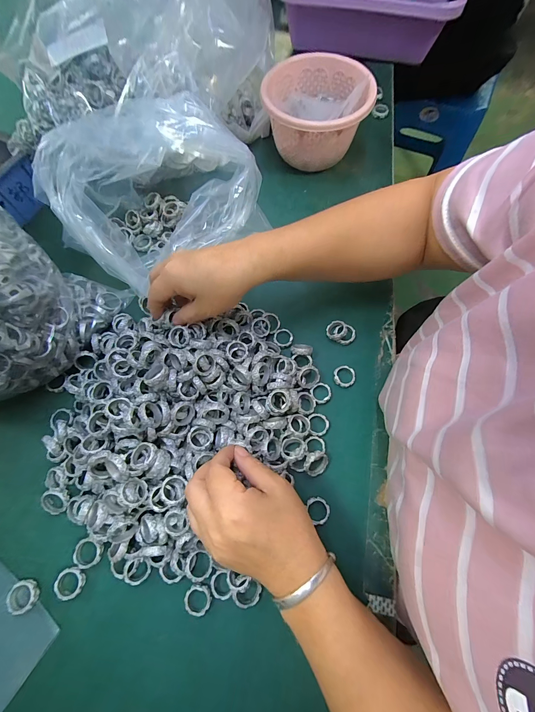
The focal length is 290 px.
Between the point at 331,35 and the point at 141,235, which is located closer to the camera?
the point at 141,235

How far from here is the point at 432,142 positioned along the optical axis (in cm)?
118.0

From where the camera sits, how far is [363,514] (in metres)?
0.292

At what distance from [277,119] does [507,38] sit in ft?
2.666

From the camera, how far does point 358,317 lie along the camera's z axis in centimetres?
36.8

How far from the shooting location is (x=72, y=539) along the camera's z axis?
28.6cm

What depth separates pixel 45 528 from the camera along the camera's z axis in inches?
11.35

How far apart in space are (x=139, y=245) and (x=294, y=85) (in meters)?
0.328

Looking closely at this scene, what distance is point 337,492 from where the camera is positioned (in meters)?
0.297

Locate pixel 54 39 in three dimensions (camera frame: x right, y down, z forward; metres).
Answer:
(-0.256, -0.380, 0.351)

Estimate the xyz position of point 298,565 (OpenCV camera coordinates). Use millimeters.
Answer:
(22, 146, 204)

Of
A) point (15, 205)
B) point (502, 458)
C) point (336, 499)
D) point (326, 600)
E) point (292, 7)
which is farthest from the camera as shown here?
point (292, 7)

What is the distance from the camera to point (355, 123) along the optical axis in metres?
0.370

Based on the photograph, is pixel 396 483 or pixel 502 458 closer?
pixel 502 458

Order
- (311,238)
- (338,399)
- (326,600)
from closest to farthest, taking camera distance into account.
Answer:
1. (326,600)
2. (311,238)
3. (338,399)

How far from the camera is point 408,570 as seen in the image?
0.200 meters

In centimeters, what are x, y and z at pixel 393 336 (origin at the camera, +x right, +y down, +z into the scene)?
(15.4, -2.3, 35.6)

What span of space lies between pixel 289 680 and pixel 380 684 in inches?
4.87

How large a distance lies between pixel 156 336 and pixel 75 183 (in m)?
0.162

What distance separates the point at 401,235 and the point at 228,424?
24.6cm

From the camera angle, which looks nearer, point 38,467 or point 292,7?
point 38,467

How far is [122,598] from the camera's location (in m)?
0.268
